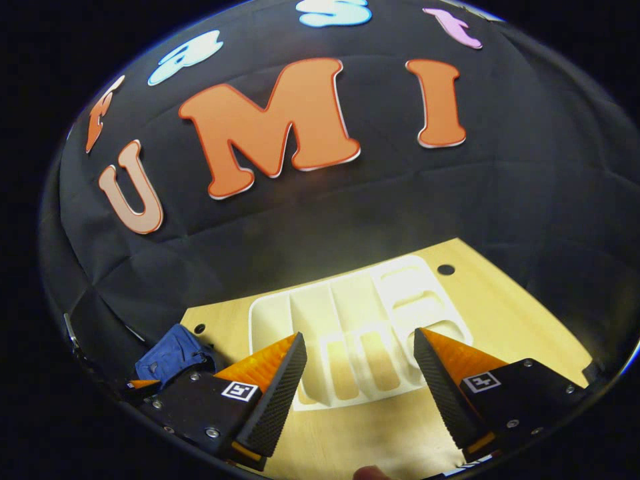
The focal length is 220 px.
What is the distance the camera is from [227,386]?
6.8cm

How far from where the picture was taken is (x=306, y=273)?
2.080 feet

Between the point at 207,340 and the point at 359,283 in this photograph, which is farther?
the point at 207,340

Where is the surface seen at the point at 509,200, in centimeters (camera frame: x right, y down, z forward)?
(62.7, -16.3, 50.2)

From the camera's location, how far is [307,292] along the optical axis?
386 millimetres

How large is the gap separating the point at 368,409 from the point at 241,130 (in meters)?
0.669

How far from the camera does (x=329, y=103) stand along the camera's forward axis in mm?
347

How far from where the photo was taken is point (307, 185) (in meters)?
0.464

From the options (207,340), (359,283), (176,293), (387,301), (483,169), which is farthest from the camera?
(176,293)

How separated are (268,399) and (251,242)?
509mm

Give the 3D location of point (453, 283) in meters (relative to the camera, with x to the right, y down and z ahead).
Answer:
(0.374, 0.141, 0.515)

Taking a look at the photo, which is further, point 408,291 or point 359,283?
point 359,283

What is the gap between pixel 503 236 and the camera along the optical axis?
1.924ft

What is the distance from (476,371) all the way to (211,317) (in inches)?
31.10

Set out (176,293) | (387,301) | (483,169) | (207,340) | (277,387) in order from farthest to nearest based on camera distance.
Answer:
(176,293) → (207,340) → (483,169) → (387,301) → (277,387)

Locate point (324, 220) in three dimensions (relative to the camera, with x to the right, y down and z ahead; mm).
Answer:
(10, -55, 527)

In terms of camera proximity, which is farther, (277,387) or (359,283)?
(359,283)

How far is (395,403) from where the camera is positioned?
0.275 m

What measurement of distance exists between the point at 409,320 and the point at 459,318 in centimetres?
8.1

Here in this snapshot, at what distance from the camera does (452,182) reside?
0.480 metres

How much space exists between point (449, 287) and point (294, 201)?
48.7 centimetres

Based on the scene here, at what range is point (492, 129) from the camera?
14.68 inches

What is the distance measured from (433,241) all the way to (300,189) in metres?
0.442
